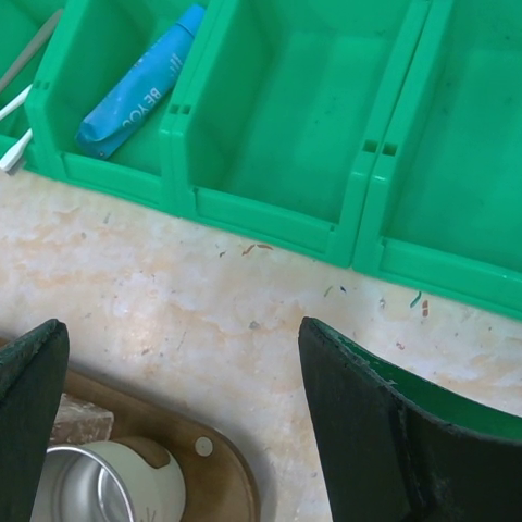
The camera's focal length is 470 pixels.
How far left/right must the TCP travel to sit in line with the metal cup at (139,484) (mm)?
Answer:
Should be 25 millimeters to the left.
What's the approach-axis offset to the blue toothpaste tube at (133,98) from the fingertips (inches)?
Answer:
Estimated 10.2 inches.
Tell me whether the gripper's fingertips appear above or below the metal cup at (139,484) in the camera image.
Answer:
The gripper's fingertips appear above the metal cup at (139,484) in the camera image.
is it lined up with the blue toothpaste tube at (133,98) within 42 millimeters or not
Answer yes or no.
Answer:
no
